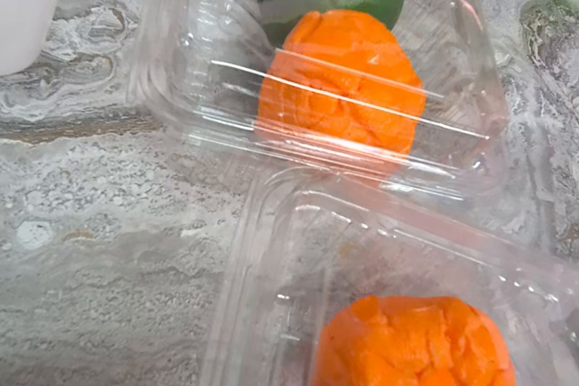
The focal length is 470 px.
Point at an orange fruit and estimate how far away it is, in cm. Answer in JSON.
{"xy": [343, 87], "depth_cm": 17.5}
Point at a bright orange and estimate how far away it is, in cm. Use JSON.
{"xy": [417, 370], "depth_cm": 13.4}
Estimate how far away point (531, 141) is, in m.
0.286
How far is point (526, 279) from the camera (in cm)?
23.3
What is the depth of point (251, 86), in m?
0.225
